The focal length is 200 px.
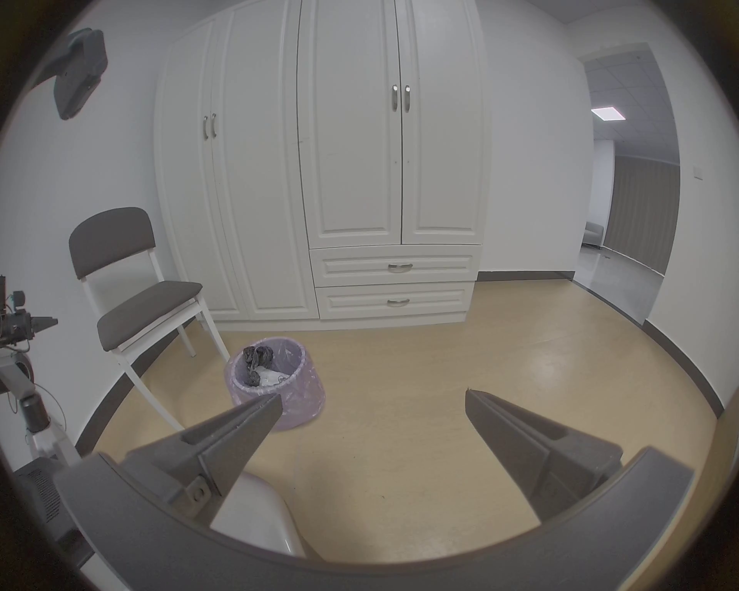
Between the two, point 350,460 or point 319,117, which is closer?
point 350,460

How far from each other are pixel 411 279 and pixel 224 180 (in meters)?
0.959

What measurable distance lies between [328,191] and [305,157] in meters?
0.166

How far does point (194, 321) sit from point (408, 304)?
4.723ft

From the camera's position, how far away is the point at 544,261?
4.870 feet

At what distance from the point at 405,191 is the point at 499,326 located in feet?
2.921

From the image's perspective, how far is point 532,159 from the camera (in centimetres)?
107.6

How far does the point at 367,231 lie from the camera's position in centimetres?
81.7

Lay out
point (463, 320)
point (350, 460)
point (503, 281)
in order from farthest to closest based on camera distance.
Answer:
point (503, 281)
point (463, 320)
point (350, 460)

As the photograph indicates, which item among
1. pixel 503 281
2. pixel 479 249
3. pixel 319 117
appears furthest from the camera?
pixel 503 281

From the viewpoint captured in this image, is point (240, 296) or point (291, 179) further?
point (240, 296)

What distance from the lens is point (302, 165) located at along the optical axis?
0.676 meters

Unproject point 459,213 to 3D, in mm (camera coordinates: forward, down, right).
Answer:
(788, -360, 394)

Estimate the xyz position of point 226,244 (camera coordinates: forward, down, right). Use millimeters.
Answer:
(803, -243, -671)

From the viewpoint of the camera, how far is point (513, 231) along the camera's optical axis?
1363 mm

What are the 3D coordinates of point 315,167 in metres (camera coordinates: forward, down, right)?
(0.683, -0.504, -0.209)

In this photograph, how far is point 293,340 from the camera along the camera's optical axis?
0.618 metres

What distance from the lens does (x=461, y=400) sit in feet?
2.121

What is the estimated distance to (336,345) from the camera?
3.126 feet

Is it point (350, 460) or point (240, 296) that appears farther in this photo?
point (240, 296)

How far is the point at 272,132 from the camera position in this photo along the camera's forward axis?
0.598 metres

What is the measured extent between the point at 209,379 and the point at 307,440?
1.857 feet

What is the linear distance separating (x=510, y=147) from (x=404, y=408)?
1792mm
